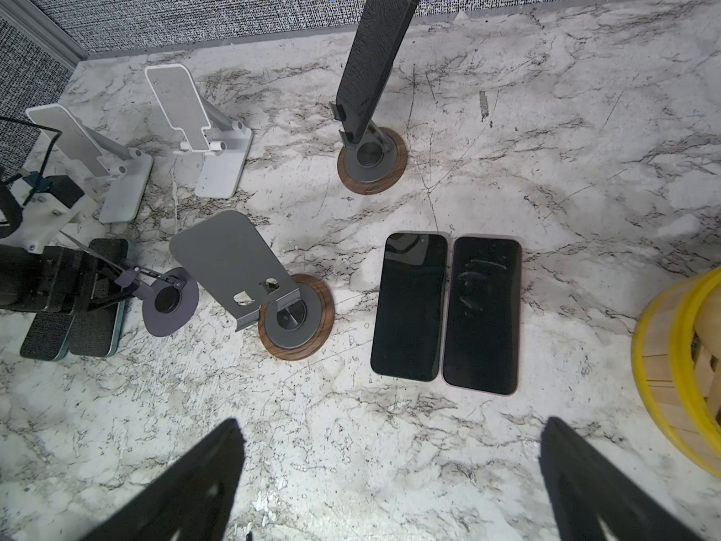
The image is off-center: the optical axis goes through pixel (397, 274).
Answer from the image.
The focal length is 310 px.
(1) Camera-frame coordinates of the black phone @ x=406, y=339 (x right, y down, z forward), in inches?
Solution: 0.7, 2.9, 12.8
